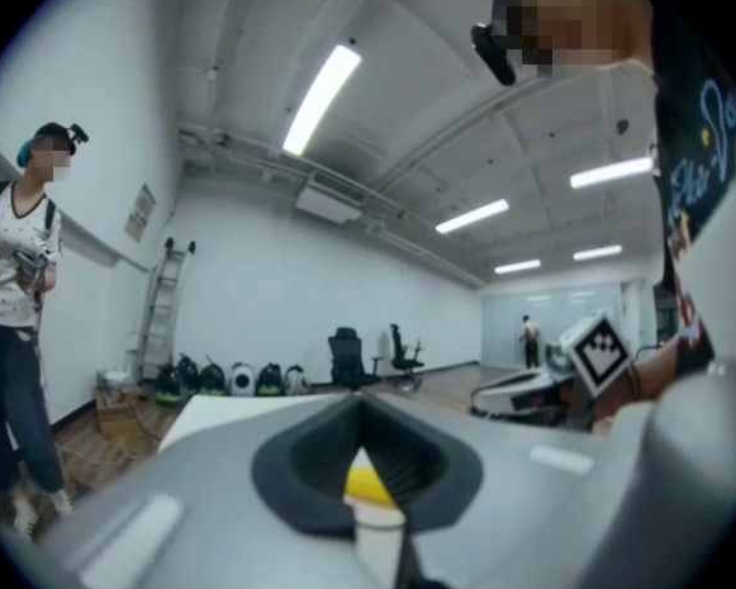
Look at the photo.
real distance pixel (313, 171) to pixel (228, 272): 1.8 m
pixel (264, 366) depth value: 2.4 m
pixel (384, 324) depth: 3.8 m
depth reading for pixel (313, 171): 2.3 m
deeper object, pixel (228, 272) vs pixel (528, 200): pixel (528, 200)
